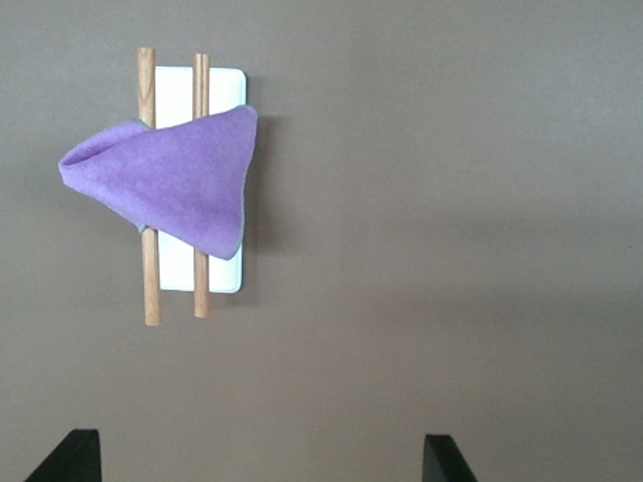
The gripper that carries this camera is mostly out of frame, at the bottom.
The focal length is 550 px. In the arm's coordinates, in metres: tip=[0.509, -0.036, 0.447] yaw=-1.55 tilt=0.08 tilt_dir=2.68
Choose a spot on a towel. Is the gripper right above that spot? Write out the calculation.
Towel: pixel (170, 178)
Going straight down, the gripper lands at: (305, 248)
Gap right in the image ~ -0.107 m
Gap up in the image ~ 0.080 m
Image right, in the arm's axes = (cos(yaw), sin(yaw)) = (cos(-1.55), sin(-1.55)) = (0.021, -1.000)
Image up, in the arm's axes = (-sin(yaw), cos(yaw)) = (1.000, 0.021)
Move = gap right * image right + gap up * image up = -0.107 * (0.021, -1.000) + 0.080 * (1.000, 0.021) = (0.078, 0.109) m
Target = tip + move = (0.509, -0.036) + (0.078, 0.109) = (0.587, 0.073) m
Length of the move = sqrt(0.078**2 + 0.109**2) = 0.134 m
Lined up (within 0.02 m)? 0.134 >= 0.02, so no
